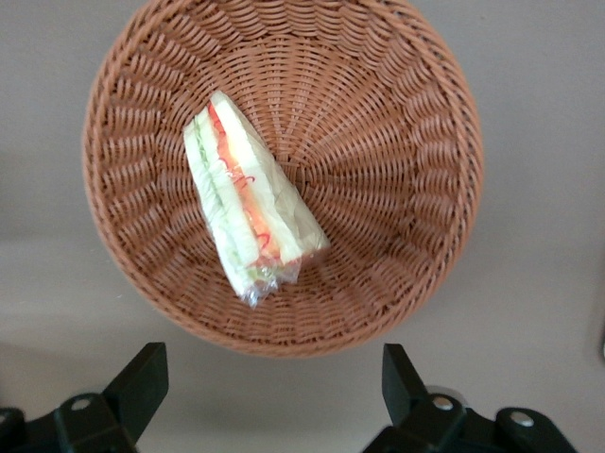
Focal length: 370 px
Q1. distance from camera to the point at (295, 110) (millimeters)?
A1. 294

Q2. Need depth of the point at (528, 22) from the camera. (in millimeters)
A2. 275

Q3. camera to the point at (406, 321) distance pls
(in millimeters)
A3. 355

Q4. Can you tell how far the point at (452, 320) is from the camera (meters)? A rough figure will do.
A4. 0.35

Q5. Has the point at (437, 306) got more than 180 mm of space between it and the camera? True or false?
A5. True

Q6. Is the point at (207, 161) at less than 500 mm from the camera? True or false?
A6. True

